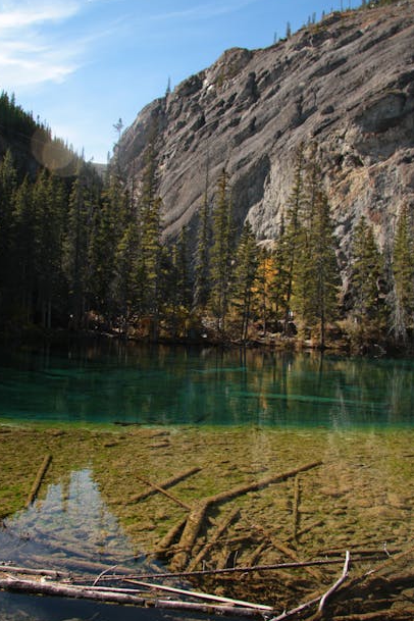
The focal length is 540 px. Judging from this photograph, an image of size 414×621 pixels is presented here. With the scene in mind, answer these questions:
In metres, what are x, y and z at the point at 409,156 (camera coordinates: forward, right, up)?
(71.34, 26.85, 20.46)

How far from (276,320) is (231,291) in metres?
7.48

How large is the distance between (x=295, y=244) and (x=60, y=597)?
6592 cm

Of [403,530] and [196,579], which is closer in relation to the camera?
[196,579]

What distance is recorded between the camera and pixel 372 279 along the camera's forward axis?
202 feet

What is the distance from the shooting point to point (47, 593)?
21.4ft

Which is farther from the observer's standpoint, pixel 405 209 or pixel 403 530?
pixel 405 209

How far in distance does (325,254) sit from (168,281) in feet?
60.4

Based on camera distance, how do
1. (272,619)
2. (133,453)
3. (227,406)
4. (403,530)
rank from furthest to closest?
(227,406) → (133,453) → (403,530) → (272,619)

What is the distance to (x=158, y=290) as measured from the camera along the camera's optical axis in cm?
6161

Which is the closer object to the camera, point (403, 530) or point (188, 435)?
point (403, 530)

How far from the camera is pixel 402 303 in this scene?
58411mm

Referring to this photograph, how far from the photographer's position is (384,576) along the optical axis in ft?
25.1

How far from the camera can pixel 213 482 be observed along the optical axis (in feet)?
38.4

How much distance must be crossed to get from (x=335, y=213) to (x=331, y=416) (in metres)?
57.3

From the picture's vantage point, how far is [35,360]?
37367 millimetres

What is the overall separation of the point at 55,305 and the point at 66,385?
1503 inches

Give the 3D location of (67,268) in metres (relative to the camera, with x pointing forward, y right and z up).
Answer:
(62.87, -16.43, 4.94)

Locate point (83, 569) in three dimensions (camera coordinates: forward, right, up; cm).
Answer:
(740, -168, -351)

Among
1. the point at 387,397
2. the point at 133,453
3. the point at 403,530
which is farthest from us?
the point at 387,397

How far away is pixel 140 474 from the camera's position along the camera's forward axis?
12.1 m

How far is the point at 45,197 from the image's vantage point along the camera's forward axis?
6116 centimetres

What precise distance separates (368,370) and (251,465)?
30374 millimetres
